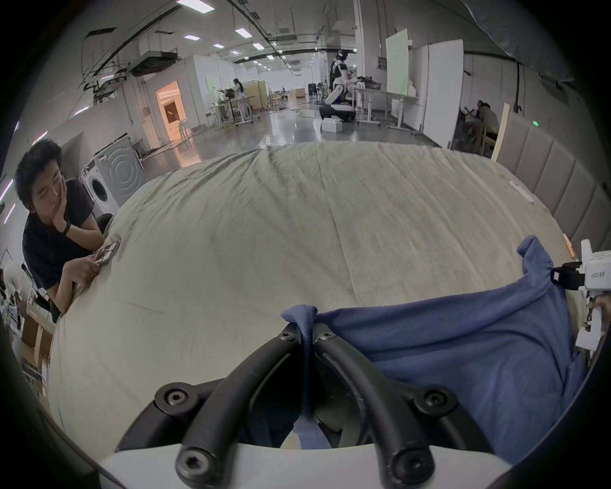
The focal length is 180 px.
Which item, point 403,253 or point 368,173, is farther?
point 368,173

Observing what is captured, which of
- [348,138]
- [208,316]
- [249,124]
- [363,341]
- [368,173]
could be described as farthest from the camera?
[249,124]

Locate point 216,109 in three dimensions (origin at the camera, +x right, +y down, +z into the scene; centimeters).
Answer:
(-282.7, -431.3, 419.6)

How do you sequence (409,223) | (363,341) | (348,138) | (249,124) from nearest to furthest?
(363,341)
(409,223)
(348,138)
(249,124)

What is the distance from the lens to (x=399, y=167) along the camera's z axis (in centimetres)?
44.0

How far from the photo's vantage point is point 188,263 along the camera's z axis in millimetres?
262

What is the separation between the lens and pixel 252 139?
8.863 ft

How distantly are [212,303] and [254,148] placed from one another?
2.639 metres

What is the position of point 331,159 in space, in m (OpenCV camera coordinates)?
(0.075, -0.247, 0.483)

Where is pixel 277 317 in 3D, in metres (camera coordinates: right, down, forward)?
(-0.032, 0.083, 0.198)

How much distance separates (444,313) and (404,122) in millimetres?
4291

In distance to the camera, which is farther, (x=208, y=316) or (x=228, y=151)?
(x=228, y=151)

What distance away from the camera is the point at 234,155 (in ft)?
1.980

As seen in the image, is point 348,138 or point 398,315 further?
point 348,138

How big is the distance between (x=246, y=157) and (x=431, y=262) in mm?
621

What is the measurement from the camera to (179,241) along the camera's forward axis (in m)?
0.301

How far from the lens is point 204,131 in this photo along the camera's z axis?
14.001ft

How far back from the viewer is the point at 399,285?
0.693ft

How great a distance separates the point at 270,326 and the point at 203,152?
3.602 meters

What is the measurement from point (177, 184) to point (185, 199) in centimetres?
17.8

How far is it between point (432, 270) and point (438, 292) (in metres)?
0.037

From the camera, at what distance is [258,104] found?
16.021ft

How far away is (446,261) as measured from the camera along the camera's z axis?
0.225 meters
